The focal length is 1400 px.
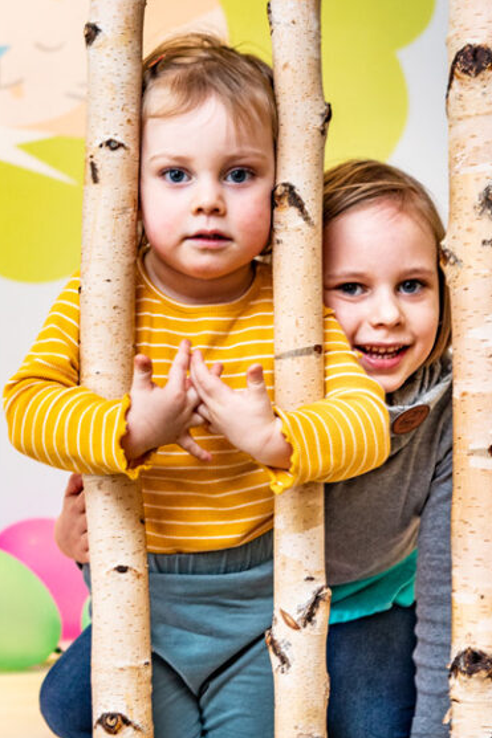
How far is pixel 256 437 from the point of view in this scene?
105cm

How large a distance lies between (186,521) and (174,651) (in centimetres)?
13

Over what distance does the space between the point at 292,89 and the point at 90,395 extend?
0.93 feet

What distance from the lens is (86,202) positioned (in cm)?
111

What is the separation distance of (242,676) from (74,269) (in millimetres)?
1559

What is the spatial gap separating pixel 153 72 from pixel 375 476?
43cm

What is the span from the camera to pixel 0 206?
266cm

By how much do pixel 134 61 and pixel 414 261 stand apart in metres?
0.34

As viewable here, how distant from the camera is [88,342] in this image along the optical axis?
110 centimetres

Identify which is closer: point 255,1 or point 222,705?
point 222,705

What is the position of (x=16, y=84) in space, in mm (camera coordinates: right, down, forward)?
(-430, -531, 2670)

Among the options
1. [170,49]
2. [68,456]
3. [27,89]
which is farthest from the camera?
[27,89]

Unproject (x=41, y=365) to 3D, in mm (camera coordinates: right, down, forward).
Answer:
(-164, -3, 1124)

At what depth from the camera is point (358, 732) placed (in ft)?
4.32

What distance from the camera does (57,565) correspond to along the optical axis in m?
2.38

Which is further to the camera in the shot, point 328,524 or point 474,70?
point 328,524

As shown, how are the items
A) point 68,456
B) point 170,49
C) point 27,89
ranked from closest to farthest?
point 68,456
point 170,49
point 27,89

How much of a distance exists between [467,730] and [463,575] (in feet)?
0.40

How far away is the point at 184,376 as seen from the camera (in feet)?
3.49

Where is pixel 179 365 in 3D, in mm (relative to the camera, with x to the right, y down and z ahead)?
(-50, -3, 1061)

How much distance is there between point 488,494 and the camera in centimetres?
108

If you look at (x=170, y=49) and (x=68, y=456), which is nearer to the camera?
(x=68, y=456)

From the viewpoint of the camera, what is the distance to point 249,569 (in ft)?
4.13
